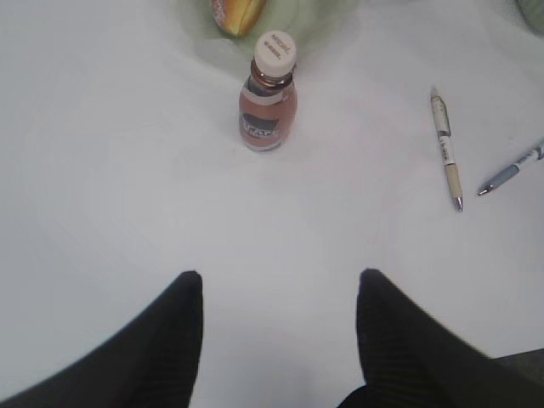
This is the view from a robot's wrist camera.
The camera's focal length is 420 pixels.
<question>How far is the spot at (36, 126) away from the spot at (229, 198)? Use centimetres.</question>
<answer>22.5 cm.</answer>
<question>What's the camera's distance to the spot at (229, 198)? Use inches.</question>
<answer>18.0 in.</answer>
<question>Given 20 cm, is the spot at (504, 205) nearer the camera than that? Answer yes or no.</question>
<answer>No.</answer>
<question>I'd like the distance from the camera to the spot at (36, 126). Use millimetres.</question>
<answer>460 mm.</answer>
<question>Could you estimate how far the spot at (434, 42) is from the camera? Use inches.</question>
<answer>20.5 in.</answer>
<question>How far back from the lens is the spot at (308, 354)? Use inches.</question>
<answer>16.8 in.</answer>
